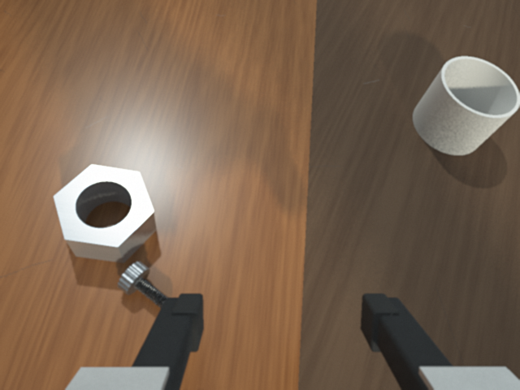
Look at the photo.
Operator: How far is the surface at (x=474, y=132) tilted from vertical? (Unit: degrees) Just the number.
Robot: 1
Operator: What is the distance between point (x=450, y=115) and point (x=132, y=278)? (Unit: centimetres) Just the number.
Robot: 19.4
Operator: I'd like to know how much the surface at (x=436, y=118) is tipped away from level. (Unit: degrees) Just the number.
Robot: 89
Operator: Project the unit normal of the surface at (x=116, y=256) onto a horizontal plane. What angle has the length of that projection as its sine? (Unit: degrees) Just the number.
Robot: 90
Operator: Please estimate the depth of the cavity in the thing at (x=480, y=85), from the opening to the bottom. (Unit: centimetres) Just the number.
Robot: 3.2
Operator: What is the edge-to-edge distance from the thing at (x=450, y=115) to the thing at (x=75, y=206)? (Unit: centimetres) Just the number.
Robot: 17.3
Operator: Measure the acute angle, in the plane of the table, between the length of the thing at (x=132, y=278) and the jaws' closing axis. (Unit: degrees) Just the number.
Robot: 36
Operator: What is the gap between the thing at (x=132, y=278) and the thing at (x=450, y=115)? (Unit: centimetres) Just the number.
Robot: 18.2
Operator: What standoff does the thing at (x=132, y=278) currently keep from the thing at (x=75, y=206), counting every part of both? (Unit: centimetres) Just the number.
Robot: 0.8
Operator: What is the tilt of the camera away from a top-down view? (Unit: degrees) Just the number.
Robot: 31
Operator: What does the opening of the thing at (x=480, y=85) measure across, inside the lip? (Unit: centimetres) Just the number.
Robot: 4.4
